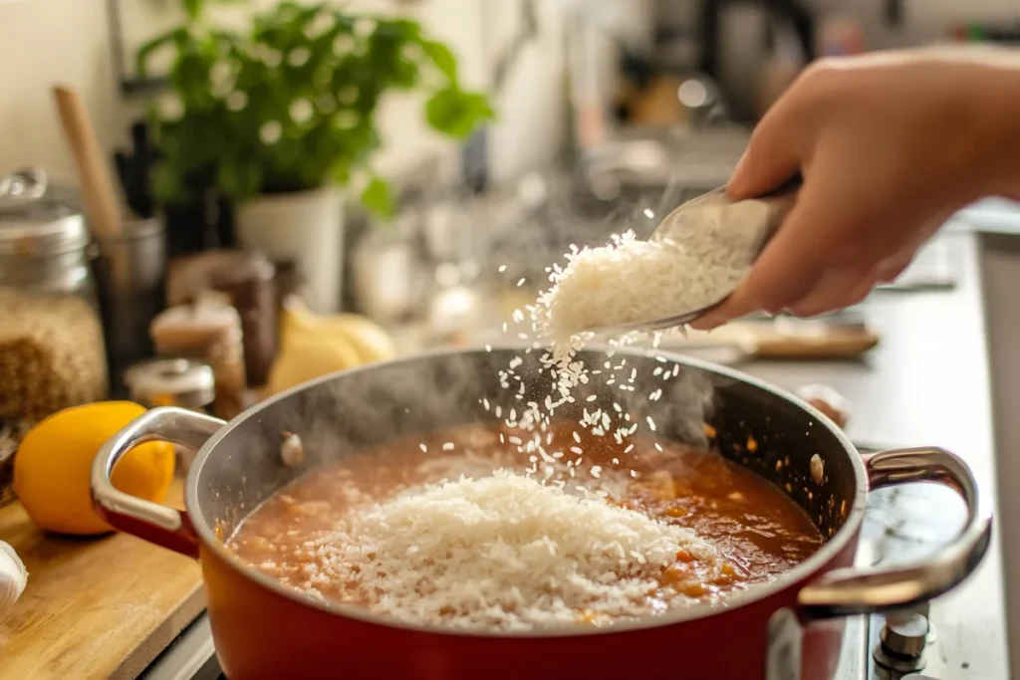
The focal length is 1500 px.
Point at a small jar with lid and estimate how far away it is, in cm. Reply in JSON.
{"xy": [241, 295], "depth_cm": 103.1}
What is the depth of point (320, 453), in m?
0.88
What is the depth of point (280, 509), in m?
0.84
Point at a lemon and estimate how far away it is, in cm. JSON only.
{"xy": [72, 467], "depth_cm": 81.4}
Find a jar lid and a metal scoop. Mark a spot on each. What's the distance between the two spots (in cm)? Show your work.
Jar lid: at (171, 382), depth ~ 92.0 cm
Metal scoop: at (724, 234), depth ~ 77.7 cm
Gap across the image ~ 33.0 cm
Depth gap = 92.0 - 77.7 = 14.3 cm
Straight-line distance = sqrt(gap across the image**2 + depth gap**2) = sqrt(33.0**2 + 14.3**2) = 36.0 cm
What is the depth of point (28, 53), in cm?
95.6
